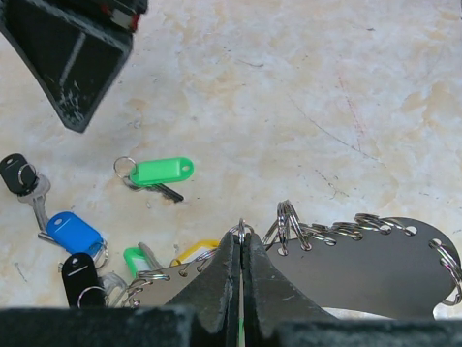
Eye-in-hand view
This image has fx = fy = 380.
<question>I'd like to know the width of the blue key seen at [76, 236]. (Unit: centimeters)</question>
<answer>2 cm.</answer>
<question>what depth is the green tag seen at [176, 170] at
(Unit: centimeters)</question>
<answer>29 cm.</answer>
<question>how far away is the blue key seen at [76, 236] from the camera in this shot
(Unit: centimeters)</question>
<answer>26 cm.</answer>
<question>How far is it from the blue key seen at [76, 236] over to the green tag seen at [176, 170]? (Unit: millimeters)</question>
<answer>85 mm.</answer>
